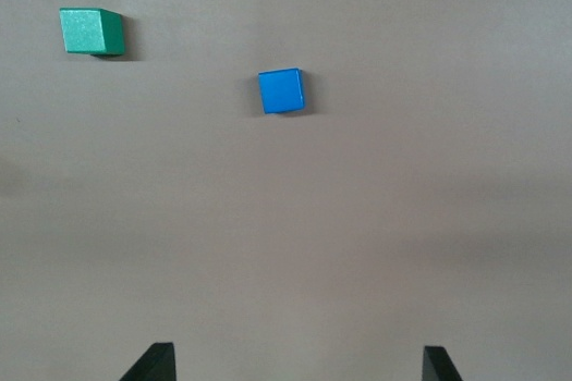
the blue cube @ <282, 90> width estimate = 0.054 m.
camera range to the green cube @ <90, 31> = 0.492 m.
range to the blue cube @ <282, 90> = 0.517 m.
